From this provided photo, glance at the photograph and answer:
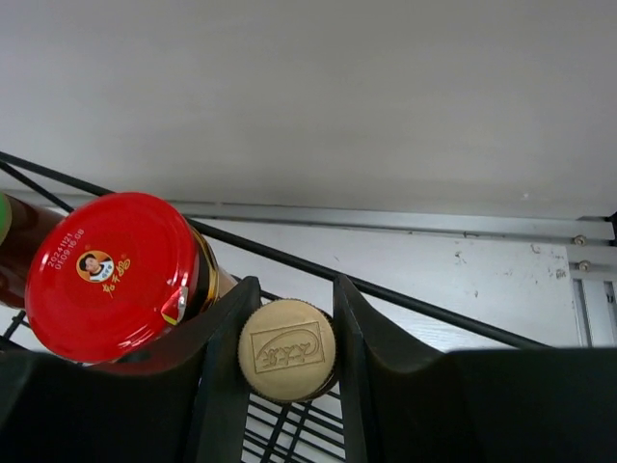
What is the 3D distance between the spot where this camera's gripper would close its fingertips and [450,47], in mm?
200

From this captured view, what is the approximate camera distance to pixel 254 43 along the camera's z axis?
0.872ft

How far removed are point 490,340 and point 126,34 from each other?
0.410m

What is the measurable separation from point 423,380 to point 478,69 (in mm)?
277

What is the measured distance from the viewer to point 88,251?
0.142 m

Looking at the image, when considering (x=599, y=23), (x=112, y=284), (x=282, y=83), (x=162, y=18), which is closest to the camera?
(x=112, y=284)

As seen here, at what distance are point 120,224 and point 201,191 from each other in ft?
1.091

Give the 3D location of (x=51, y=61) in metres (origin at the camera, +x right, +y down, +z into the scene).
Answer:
(-0.207, -0.138, 0.301)

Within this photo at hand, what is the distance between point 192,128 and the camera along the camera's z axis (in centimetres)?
36.1

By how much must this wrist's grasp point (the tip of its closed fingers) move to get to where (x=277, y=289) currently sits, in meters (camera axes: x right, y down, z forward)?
(-0.032, 0.042, 0.273)

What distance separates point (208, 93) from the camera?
315 millimetres

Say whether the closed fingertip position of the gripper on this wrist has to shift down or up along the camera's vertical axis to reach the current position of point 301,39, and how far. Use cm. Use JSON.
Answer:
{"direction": "up", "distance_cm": 15.2}

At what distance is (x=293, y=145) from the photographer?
0.366 m

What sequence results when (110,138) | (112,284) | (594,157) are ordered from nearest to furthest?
1. (112,284)
2. (594,157)
3. (110,138)

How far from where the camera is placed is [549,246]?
40.8 cm

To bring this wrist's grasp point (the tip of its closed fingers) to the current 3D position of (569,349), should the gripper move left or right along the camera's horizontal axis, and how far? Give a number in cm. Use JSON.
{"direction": "right", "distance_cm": 2.8}

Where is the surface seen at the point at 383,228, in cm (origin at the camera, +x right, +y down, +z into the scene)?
(8.6, -0.7, 44.9)

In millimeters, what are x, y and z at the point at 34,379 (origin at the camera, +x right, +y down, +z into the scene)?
(-26, 13, 35)

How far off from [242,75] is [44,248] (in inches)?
7.97

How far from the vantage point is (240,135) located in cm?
36.1

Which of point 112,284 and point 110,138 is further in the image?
point 110,138

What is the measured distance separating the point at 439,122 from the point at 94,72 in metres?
0.286

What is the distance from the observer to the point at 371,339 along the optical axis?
8.4 cm

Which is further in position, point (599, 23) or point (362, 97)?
point (362, 97)

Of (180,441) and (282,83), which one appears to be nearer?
(180,441)

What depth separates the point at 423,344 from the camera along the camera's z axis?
0.264 ft

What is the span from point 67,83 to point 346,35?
0.243m
